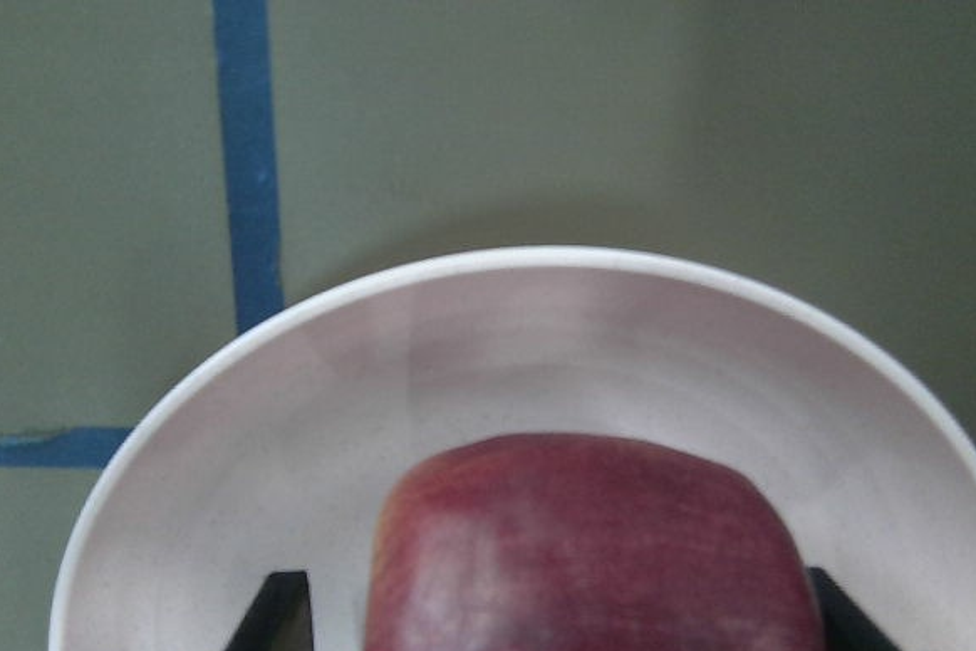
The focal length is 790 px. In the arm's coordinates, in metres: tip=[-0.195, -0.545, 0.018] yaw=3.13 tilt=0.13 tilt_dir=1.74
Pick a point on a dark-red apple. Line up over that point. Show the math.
Dark-red apple: pixel (594, 630)
Going straight down, the gripper lands at: (536, 543)
Error right in the picture ≈ 0.003 m
Error up in the picture ≈ 0.029 m (measured in the arm's xy plane; from this camera angle, the point appears below the landing spot)
Picture right, in the arm's axes = (cos(yaw), sin(yaw)) = (cos(3.13), sin(3.13)) = (-1.000, 0.012)
Picture up, in the arm's axes = (-sin(yaw), cos(yaw)) = (-0.012, -1.000)
Move = error right * picture right + error up * picture up = 0.003 * (-1.000, 0.012) + 0.029 * (-0.012, -1.000) = (-0.003, -0.029) m
New position = tip + move = (-0.195, -0.545) + (-0.003, -0.029) = (-0.198, -0.574) m
Length of the move = sqrt((-0.003)^2 + (-0.029)^2) = 0.029 m
Already lined up (within 0.02 m)? 0.029 >= 0.02, so no
